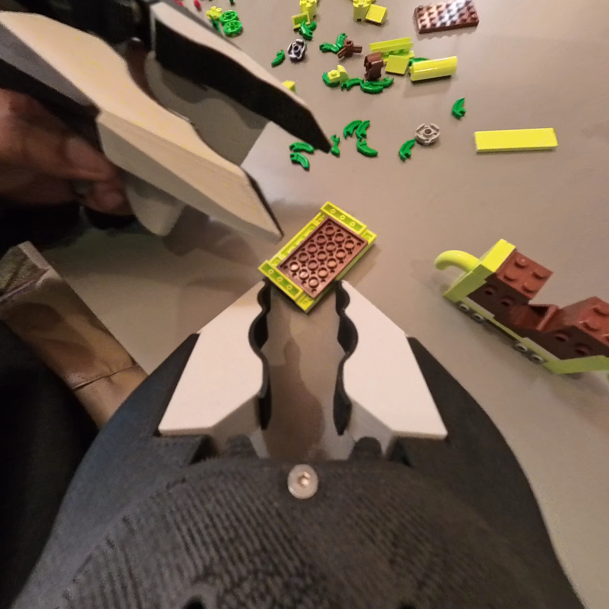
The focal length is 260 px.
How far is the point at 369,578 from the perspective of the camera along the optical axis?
1.54 inches

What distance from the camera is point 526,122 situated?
18.1 centimetres

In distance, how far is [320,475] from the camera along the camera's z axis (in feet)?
0.167

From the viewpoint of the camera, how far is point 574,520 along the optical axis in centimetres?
11.0

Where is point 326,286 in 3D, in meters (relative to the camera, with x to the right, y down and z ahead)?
(0.013, -0.010, 0.148)

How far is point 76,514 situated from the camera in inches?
1.91

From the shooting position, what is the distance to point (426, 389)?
0.239 ft

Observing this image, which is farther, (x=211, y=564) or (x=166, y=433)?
(x=166, y=433)

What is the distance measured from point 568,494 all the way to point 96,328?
0.318 m

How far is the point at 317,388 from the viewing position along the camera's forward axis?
0.140 meters

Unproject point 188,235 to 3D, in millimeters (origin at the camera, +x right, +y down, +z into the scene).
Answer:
(-83, -49, 182)

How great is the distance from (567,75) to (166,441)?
0.331m

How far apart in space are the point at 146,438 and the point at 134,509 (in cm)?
1.7

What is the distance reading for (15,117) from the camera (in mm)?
93

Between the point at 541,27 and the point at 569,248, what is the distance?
206 mm

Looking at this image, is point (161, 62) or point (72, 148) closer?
point (72, 148)

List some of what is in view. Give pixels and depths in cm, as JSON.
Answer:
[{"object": "plate", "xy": [316, 257], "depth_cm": 15.6}, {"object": "brown-and-lime sub-build", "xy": [527, 313], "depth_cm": 12.8}]

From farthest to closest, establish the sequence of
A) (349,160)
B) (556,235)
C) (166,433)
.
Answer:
(349,160) > (556,235) > (166,433)
